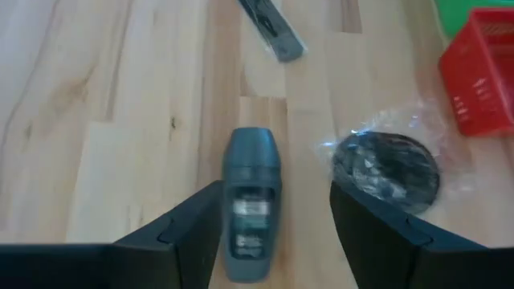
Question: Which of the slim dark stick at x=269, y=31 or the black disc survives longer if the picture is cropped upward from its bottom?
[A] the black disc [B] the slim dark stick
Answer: B

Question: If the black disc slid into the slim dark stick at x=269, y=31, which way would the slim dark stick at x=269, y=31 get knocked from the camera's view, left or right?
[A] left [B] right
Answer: A

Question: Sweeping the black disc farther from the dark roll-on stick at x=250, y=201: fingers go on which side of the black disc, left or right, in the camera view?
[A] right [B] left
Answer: B

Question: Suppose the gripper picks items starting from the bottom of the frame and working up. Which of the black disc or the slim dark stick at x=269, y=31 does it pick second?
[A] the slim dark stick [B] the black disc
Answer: A

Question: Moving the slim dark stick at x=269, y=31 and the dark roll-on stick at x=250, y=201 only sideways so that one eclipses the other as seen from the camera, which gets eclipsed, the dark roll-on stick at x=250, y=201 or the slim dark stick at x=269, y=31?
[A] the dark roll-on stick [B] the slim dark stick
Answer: B

